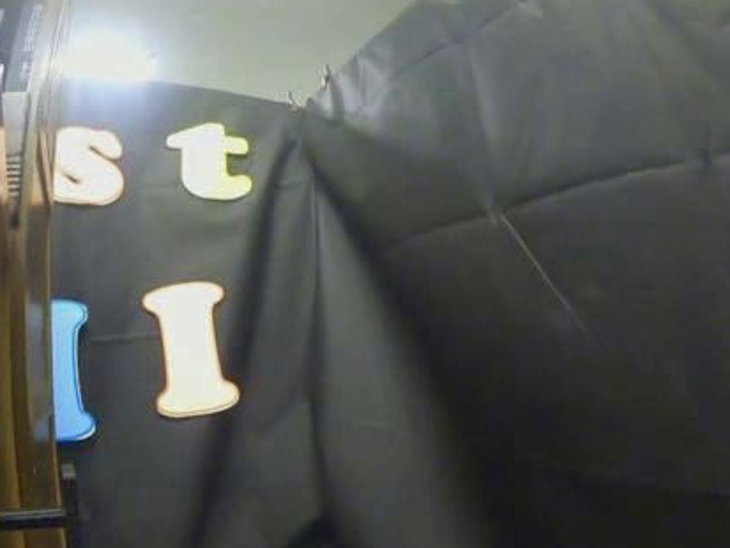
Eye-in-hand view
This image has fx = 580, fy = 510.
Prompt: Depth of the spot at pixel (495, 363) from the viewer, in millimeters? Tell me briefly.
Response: Looks like 781 mm.

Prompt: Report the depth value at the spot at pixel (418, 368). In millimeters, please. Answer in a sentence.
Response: I'd estimate 966 mm.

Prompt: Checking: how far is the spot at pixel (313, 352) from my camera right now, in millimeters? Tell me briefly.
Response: Somewhere near 1225 mm.

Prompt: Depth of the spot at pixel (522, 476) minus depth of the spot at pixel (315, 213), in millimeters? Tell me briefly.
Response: Estimated -652 mm.

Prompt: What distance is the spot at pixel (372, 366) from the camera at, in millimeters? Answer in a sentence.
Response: I'd say 1064 mm.

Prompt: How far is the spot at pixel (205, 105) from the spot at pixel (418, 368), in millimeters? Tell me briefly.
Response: Approximately 1020 mm.

